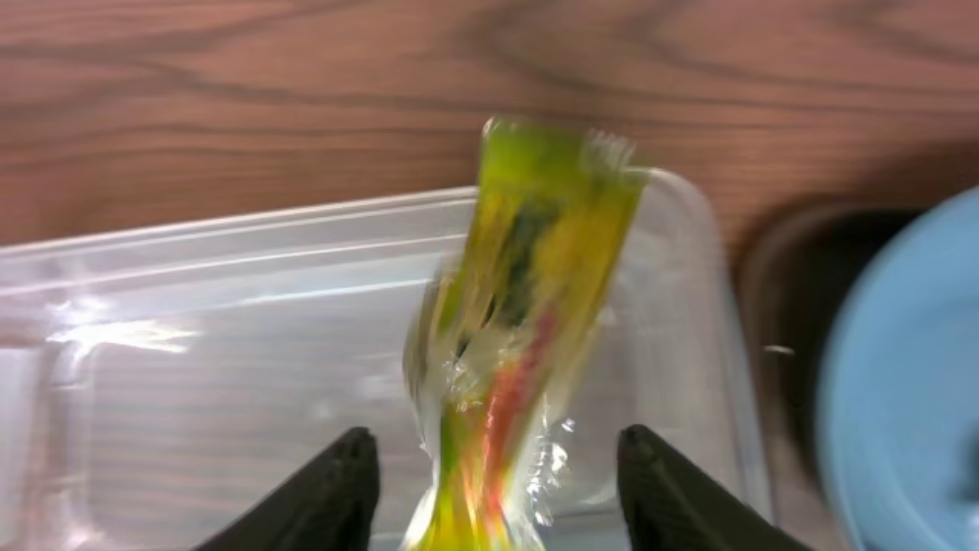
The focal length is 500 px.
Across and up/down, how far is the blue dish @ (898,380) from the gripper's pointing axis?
7.0 in right / 2.5 in down

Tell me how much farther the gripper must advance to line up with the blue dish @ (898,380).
4.1 in

